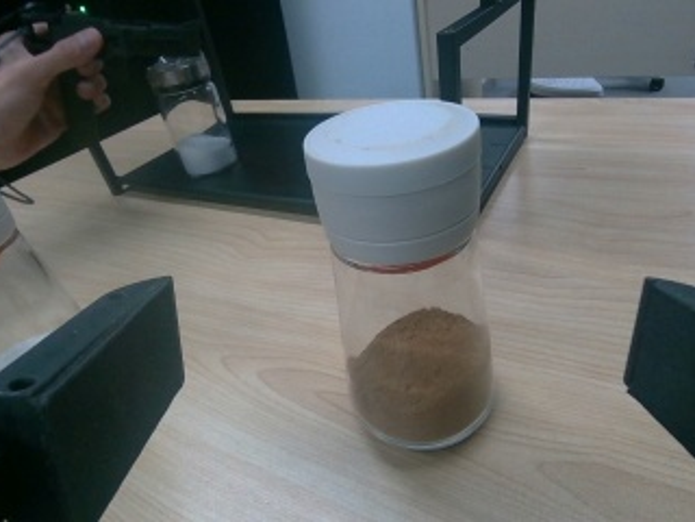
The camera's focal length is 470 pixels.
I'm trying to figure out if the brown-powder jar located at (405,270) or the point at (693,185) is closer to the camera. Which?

The brown-powder jar located at (405,270) is closer to the camera.

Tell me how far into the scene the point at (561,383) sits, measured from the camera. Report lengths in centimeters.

Estimated at 25 centimeters.

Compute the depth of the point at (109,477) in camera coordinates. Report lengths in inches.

Estimated at 3 inches.

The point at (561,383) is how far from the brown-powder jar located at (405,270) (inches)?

I'd say 5 inches.

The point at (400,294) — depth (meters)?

Approximately 0.18 meters.

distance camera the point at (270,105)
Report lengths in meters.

0.82 meters, roughly.

